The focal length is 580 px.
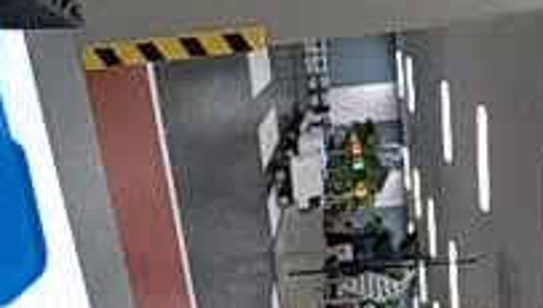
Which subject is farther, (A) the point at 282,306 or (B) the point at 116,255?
(A) the point at 282,306

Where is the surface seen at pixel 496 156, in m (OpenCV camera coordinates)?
(2.406, 0.033, 6.123)

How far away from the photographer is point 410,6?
233.3 cm

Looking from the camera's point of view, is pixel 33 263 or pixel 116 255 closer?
pixel 33 263

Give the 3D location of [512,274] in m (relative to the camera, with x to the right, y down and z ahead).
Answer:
(2.498, 1.254, 5.857)

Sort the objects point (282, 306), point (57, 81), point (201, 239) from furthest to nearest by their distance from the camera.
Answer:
point (282, 306) → point (201, 239) → point (57, 81)

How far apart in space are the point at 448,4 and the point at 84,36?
4.976 feet

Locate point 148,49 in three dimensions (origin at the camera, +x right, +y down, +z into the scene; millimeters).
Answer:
(-523, -442, 2516)

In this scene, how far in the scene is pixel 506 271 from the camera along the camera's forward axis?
19.880 ft

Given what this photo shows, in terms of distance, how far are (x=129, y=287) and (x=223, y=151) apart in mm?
2506

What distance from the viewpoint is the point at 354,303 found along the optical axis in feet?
32.954

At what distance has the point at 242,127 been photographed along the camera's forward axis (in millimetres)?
6201

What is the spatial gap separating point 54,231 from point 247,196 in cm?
543.9

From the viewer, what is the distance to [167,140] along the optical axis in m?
3.711

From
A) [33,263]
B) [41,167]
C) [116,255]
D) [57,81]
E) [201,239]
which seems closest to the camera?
[33,263]

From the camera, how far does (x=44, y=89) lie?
87.77 inches

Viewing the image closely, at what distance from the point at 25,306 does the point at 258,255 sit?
576.3cm

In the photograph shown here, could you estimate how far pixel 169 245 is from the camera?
358.8 centimetres

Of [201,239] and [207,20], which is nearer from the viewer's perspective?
[207,20]

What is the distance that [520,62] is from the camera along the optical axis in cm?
507.7

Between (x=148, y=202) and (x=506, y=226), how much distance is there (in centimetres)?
414.6

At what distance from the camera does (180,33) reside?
97.18 inches

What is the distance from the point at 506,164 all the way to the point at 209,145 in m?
3.040
